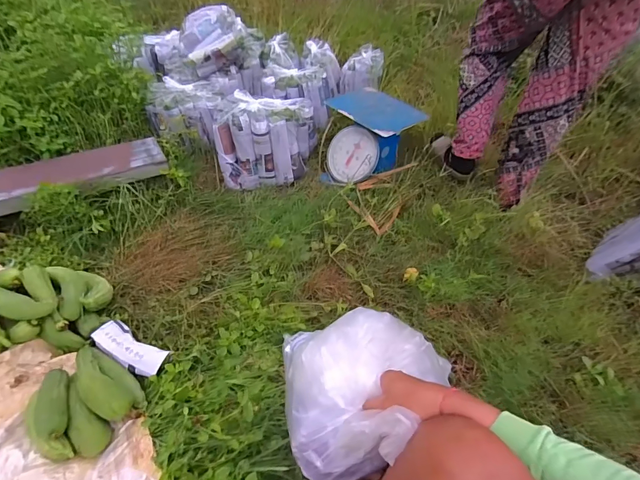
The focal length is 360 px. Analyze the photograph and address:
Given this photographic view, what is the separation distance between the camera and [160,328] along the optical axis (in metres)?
0.860

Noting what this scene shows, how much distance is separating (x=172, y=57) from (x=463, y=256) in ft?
4.667

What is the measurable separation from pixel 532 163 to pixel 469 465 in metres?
1.052

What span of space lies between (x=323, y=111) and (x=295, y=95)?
12.9cm

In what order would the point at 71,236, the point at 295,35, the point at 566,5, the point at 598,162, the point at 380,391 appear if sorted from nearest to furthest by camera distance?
the point at 380,391
the point at 566,5
the point at 71,236
the point at 598,162
the point at 295,35

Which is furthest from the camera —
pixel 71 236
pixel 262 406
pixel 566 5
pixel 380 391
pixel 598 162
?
pixel 598 162

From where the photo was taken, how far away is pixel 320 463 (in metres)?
0.502

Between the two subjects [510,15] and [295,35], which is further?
[295,35]

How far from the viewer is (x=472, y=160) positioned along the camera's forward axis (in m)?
1.264

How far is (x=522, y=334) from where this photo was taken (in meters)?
0.909

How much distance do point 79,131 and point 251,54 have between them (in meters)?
0.726

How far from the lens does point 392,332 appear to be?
2.036ft

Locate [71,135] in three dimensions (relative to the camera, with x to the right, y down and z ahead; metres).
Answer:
(-0.806, -0.339, 1.168)

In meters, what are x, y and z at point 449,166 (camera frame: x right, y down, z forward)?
(0.469, -0.265, 1.310)

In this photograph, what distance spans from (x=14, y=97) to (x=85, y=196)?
1.516 feet

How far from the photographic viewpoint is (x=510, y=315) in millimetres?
942

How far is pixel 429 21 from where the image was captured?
7.487 feet

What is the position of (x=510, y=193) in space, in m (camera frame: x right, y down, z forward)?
(0.627, -0.151, 1.187)

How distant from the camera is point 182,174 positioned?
116.1 cm

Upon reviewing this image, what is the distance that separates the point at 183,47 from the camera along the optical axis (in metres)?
1.381

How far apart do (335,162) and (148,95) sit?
70.2cm

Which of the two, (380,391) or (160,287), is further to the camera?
(160,287)

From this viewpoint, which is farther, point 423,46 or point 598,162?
point 423,46
